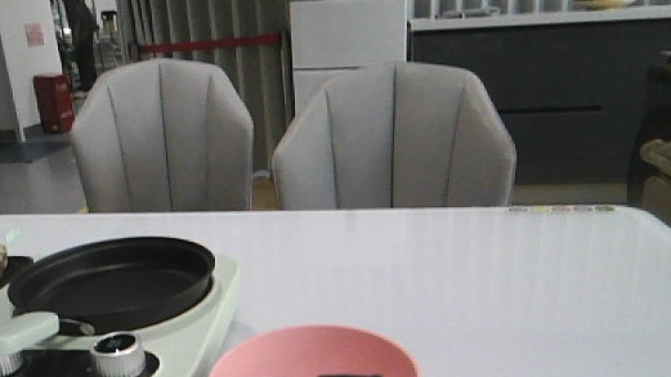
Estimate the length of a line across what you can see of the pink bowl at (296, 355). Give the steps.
Real span ≈ 13.1 cm
Edge pixels: (210, 373), (416, 373)
Span in pixels = 416 − 210 = 206 px
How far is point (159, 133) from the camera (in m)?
1.814
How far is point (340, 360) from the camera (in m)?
0.449
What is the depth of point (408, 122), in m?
1.332
